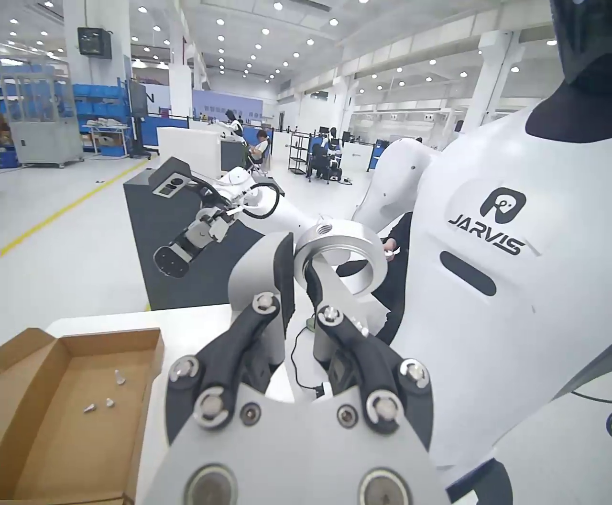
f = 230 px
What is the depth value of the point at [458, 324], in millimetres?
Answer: 262
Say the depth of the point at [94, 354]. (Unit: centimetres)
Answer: 51.1
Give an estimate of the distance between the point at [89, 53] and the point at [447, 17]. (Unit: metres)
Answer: 7.669
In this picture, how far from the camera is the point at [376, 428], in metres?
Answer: 0.057
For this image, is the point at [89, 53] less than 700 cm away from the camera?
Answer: yes
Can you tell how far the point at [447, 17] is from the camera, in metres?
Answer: 4.670
